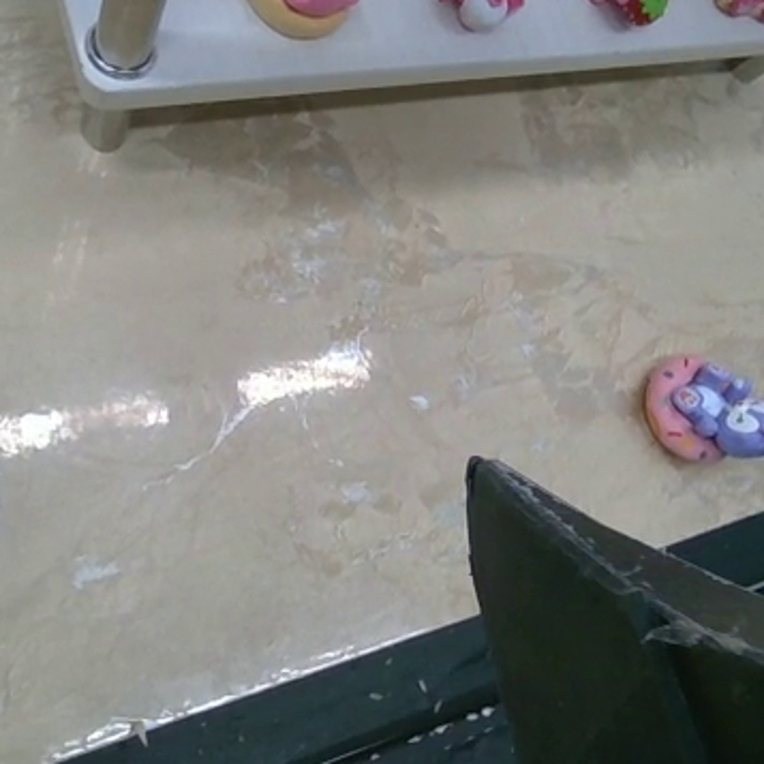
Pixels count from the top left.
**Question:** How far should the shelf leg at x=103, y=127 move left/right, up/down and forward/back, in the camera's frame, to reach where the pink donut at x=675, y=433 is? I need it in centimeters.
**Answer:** right: 30 centimetres, down: 15 centimetres, forward: 6 centimetres

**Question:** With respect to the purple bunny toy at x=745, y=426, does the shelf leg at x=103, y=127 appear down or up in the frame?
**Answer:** up

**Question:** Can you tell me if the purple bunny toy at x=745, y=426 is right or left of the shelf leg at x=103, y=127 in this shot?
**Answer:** right

